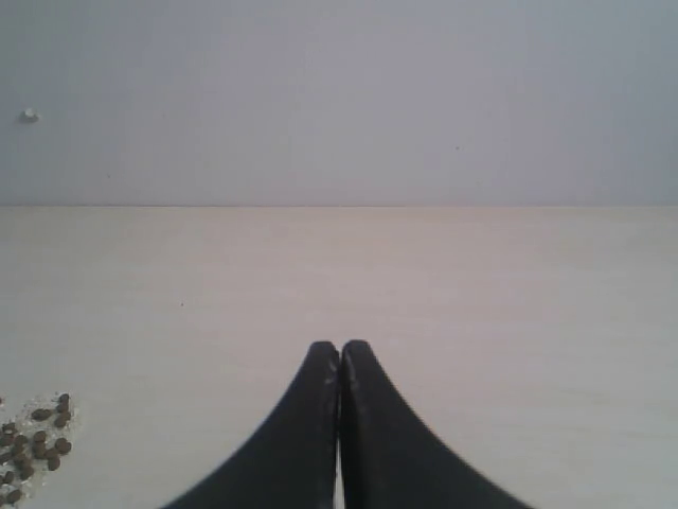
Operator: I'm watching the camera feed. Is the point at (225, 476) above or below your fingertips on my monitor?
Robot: Below.
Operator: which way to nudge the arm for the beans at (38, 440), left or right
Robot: Left.
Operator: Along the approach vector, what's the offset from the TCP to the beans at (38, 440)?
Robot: 0.19 metres.
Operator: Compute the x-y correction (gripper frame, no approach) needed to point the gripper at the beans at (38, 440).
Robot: 0.20 metres to the left / 0.19 metres down.
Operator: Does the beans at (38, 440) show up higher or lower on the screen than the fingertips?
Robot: Lower.
